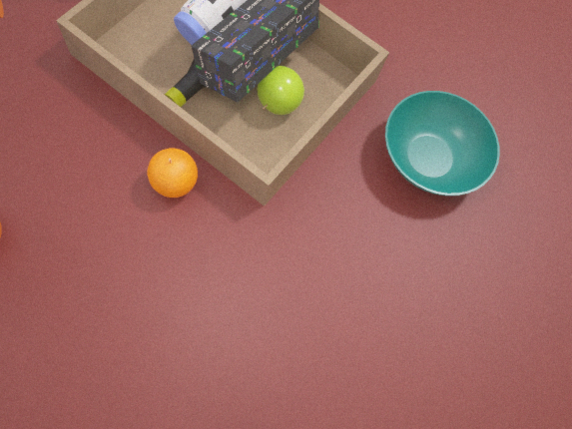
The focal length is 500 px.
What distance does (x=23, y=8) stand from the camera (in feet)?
2.717

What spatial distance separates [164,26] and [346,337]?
1.918ft

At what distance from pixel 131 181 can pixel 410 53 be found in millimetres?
525

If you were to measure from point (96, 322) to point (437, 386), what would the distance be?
47.5cm

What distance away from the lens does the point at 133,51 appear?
82.0 centimetres

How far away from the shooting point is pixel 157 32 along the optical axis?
0.839 metres

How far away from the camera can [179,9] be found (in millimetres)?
861

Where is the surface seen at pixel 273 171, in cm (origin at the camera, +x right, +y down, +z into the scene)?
(-1.8, -5.9, 69.2)

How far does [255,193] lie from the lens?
0.736m

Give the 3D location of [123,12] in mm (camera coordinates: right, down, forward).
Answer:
(-267, -331, 831)

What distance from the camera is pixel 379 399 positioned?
67.0 cm

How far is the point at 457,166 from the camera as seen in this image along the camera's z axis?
812 millimetres

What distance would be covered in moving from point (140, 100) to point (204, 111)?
0.322ft

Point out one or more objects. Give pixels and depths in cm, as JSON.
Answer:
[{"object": "box", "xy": [257, 37], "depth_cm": 69.0}, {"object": "bowl", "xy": [441, 143], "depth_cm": 82.6}]

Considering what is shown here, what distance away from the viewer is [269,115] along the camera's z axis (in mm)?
807

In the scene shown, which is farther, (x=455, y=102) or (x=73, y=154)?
(x=455, y=102)
